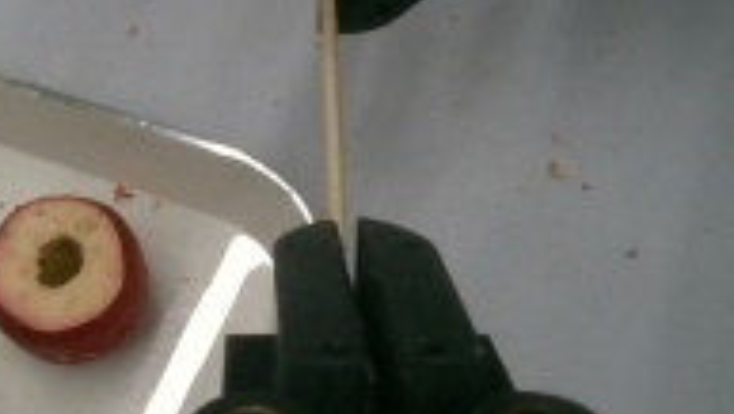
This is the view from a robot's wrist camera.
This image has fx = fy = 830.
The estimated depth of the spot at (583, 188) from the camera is 18.2 cm.
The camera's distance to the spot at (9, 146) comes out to 17.3 cm.
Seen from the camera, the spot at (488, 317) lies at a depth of 16.9 cm.
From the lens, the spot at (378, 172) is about 18.1 cm away.
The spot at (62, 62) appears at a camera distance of 18.8 cm.
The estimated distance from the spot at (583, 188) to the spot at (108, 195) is 10.1 cm.
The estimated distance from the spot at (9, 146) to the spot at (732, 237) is 15.4 cm.
